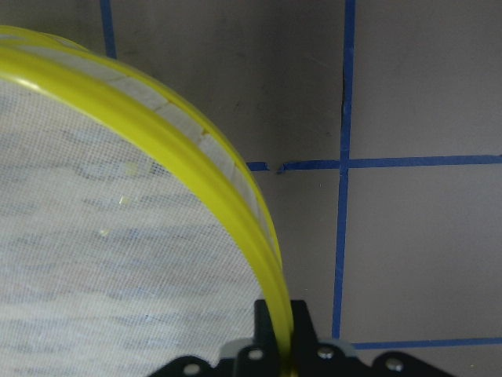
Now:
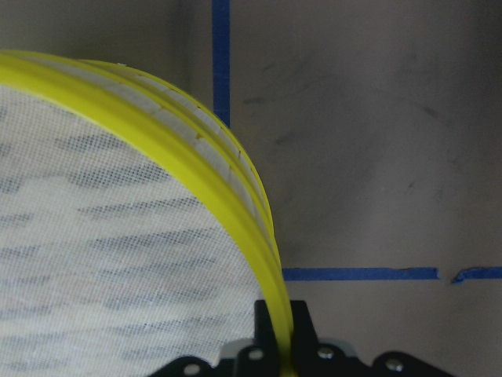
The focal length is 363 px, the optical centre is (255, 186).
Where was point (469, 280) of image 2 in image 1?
[290, 171]
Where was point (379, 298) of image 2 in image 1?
hidden
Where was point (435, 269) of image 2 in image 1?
[265, 163]
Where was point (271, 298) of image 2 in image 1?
moved
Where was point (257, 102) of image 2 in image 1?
[133, 53]
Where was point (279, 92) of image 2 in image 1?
[146, 46]
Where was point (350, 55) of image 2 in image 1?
[185, 21]
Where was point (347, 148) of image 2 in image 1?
[193, 80]
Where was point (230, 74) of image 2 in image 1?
[115, 36]
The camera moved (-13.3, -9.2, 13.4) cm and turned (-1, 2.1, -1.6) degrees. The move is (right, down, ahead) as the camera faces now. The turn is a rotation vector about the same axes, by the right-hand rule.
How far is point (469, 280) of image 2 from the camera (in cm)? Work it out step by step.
Match in image 1: (290, 171)
Lens distortion: small
With the camera's turn undone = (290, 171) rotated by (1, -2.1, 1.6) degrees = (277, 165)
Parallax in x = 277 - 469 = -192 px
Pixels from centre = 277 - 255 = 22 px
Depth = (focal length * move right - pixels from centre * move ahead) / parallax = (363 * (-13.3) - 22 * 13.4) / (-192) = (-4827.9 - 294.8) / (-192) = -5122.7 / (-192) = 26.7 cm
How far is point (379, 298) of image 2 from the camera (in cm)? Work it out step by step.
Match in image 1: hidden, so can't triangulate
Depth by eye: about 26.5 cm
